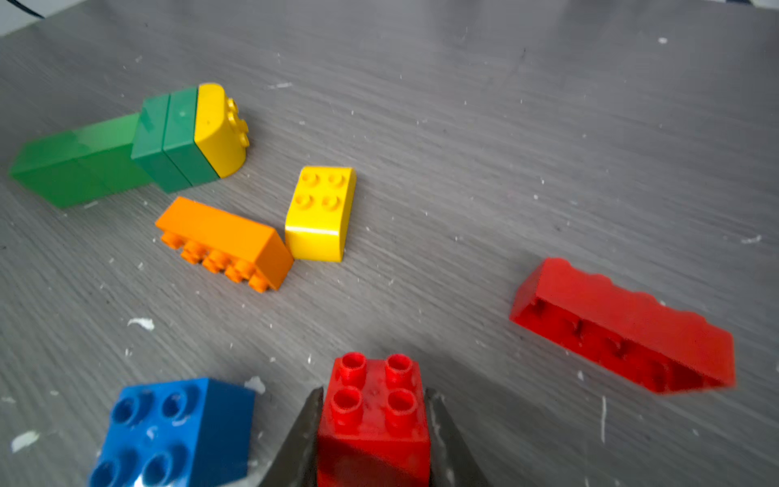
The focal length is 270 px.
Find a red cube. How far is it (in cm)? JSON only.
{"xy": [374, 437], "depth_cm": 6.8}
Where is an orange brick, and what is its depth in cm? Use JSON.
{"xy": [236, 246], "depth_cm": 13.0}
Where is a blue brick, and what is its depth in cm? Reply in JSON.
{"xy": [179, 427], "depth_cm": 9.2}
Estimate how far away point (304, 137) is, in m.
0.216
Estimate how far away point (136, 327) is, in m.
0.147
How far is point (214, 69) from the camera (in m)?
0.286
